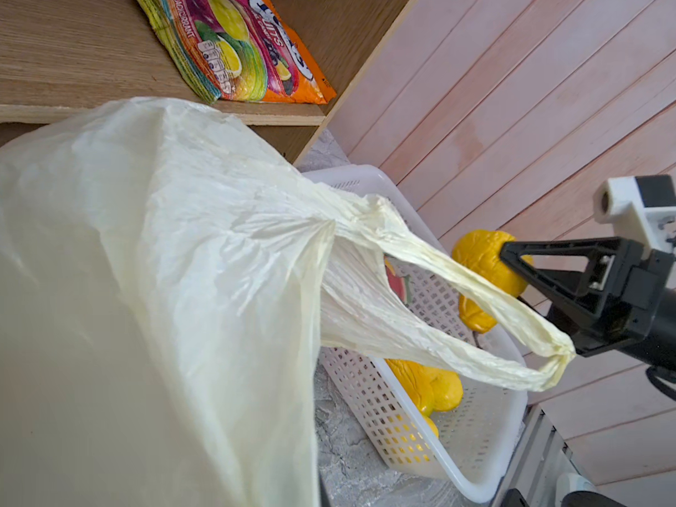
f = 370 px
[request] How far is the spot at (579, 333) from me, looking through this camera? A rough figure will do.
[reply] Approximately 13 inches.
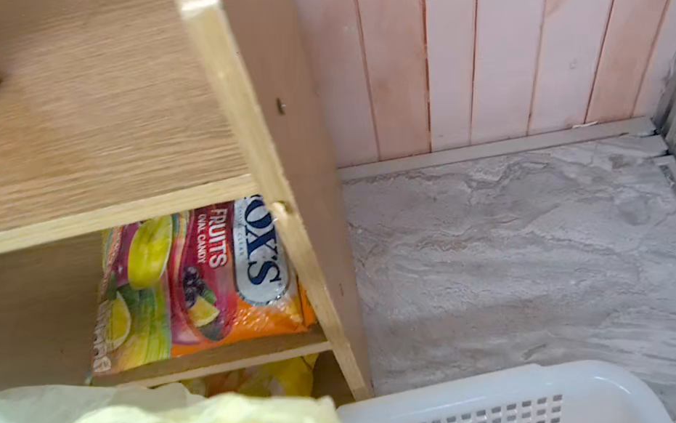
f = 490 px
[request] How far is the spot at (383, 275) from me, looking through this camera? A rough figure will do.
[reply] Approximately 20 inches.
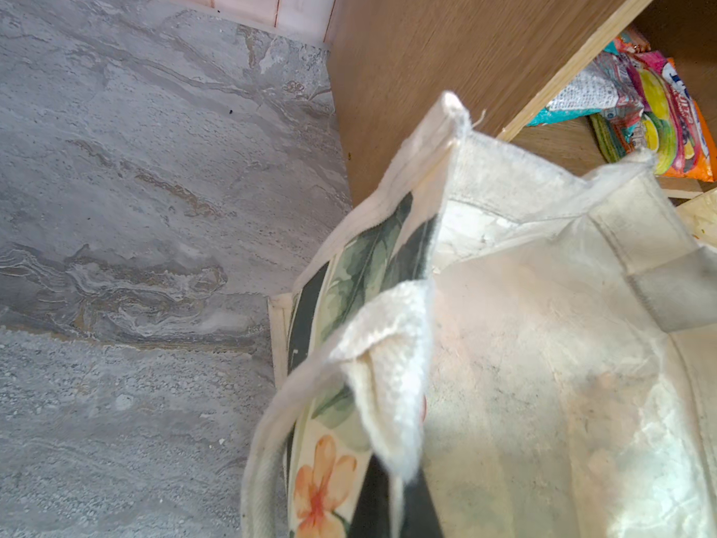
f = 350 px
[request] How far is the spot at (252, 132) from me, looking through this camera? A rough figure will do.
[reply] Approximately 15 inches.
